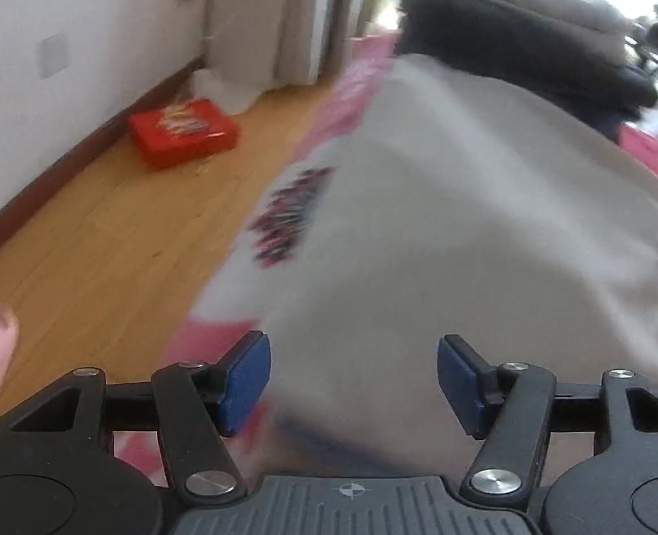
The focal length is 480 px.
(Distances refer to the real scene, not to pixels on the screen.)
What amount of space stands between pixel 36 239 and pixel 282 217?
2.569 feet

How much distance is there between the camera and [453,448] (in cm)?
17.9

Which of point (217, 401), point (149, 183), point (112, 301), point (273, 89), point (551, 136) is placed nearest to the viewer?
point (217, 401)

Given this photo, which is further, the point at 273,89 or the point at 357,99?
the point at 273,89

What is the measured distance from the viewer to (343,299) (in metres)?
0.194

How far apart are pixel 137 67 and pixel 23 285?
0.650m

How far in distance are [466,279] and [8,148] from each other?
97.3cm

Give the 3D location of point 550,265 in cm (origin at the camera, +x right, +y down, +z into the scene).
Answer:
(10.3, 0.0, 20.6)

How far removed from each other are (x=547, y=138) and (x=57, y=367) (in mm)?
805

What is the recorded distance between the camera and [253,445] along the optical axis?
0.735 ft

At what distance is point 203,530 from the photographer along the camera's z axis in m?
0.055

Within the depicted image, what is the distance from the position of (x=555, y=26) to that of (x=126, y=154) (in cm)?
106.7

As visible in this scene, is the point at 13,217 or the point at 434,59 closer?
the point at 434,59

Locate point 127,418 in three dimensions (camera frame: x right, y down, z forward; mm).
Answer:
(-43, 33, 92)

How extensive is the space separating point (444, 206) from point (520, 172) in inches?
3.07

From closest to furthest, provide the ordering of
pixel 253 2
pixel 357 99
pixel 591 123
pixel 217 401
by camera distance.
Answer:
1. pixel 217 401
2. pixel 591 123
3. pixel 357 99
4. pixel 253 2

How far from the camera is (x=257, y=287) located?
32.7 cm

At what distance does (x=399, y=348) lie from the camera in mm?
188

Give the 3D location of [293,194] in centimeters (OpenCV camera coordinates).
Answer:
(-3.0, -6.1, 40.0)

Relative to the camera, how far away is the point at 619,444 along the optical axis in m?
0.066

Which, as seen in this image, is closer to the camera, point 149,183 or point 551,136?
point 551,136

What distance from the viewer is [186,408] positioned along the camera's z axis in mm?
86

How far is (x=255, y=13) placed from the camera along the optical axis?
1.275 m
